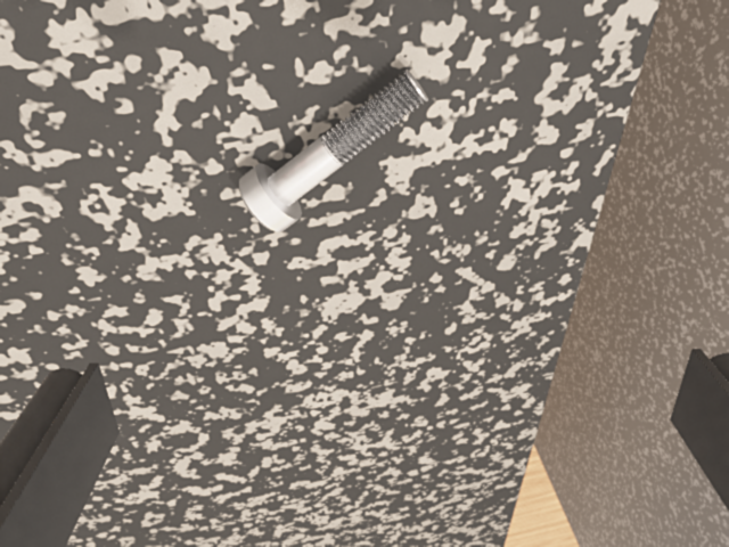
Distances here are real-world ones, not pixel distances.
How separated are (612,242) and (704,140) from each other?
187mm

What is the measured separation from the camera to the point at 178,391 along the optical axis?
387 millimetres

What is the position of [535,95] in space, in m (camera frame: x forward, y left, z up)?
(0.283, -0.081, 0.084)

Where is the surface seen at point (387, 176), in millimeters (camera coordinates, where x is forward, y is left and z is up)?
(299, -12, 48)

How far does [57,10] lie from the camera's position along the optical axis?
21.4 centimetres

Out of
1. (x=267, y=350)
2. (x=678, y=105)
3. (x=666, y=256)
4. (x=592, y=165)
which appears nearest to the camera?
(x=592, y=165)

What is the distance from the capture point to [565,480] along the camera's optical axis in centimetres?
93.6

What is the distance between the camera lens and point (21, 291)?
0.989ft

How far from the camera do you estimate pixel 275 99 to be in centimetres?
25.7

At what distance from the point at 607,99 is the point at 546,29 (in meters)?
0.057

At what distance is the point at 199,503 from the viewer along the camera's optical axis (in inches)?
19.74

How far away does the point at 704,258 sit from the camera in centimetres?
50.6

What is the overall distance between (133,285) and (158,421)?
0.132 m

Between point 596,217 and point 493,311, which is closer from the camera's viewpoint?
point 596,217

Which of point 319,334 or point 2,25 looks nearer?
point 2,25

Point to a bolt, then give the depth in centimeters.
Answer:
[326, 155], 25.6 centimeters

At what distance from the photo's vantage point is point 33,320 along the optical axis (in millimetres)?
317

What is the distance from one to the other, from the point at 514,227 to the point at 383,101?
131 mm
